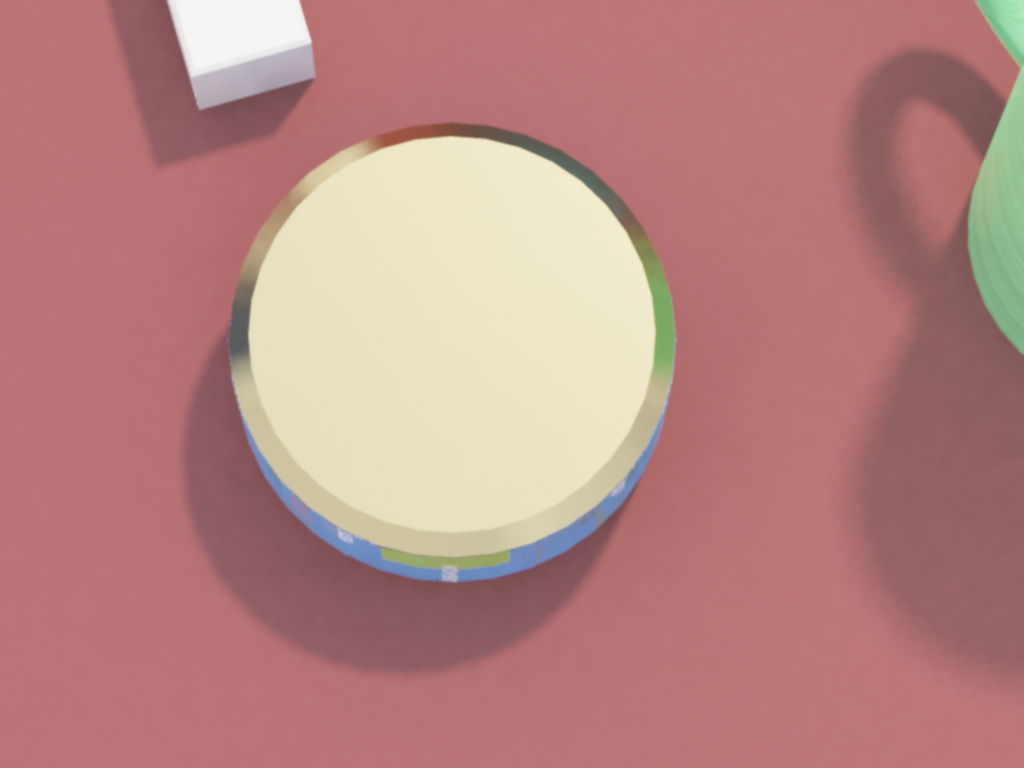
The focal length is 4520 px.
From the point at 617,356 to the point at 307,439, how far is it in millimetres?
61

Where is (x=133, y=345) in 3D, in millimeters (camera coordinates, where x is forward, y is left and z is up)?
(892, 75, 8)

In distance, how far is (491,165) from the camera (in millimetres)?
864

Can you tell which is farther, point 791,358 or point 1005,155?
point 791,358

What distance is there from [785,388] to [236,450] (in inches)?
4.28

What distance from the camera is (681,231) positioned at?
2.946 ft

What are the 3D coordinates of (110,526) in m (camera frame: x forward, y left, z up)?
(0.884, 0.079, -0.028)

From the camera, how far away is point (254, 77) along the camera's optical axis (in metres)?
0.89

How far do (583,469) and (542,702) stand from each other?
0.05 meters

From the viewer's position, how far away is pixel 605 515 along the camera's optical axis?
875 mm

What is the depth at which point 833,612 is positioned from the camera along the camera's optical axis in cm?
88.2

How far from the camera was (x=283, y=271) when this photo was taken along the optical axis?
860 millimetres

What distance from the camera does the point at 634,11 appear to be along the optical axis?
2.978 feet

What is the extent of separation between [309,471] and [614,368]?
0.200ft

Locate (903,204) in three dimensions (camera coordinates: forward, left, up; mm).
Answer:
(900, -78, 36)

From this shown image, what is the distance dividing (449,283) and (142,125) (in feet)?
0.27

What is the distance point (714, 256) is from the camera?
0.90 m

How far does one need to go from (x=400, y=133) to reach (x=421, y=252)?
0.03m

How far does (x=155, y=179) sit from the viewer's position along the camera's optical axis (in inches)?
35.42
